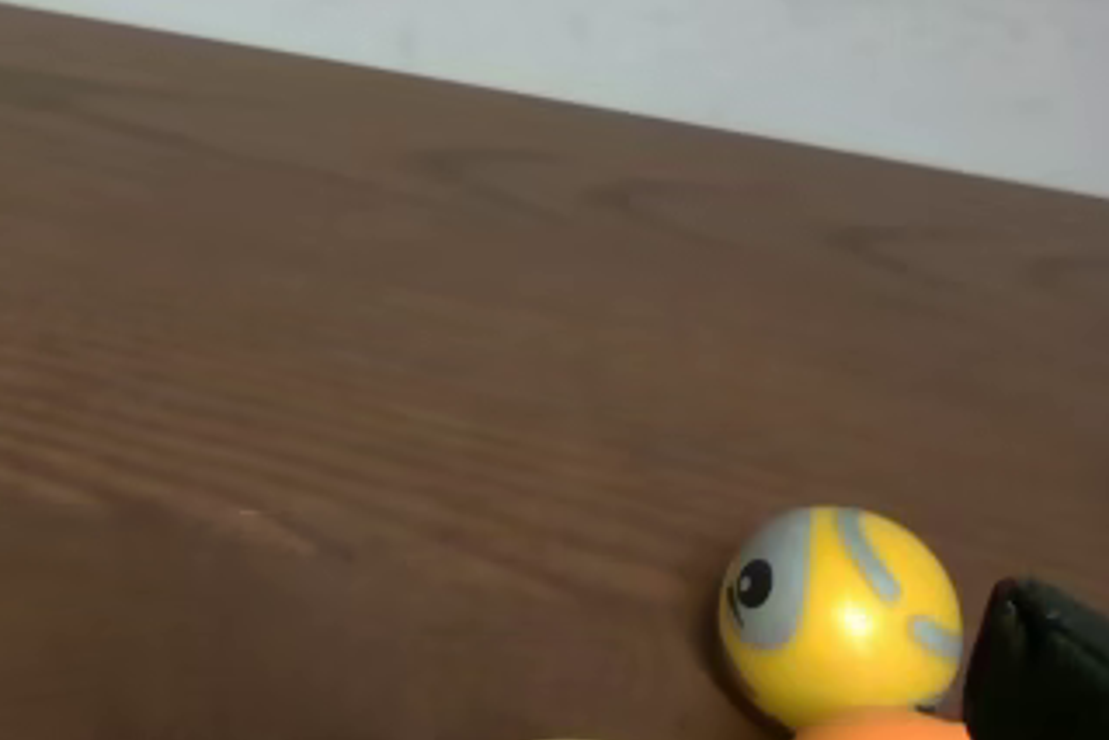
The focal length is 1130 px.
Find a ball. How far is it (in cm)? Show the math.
Pixel: (836, 609)
Edges: (722, 631), (955, 592)
Size in pixels = √((955 - 722)² + (631 - 592)²) = 236 px
Physical size ≈ 5.6 cm
Depth = focal length · physical size / size in pixels = 1130 · 5.6 / 236 = 26.8 cm
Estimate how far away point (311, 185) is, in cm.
50.6
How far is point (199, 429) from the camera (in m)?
0.36
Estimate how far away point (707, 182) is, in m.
0.56
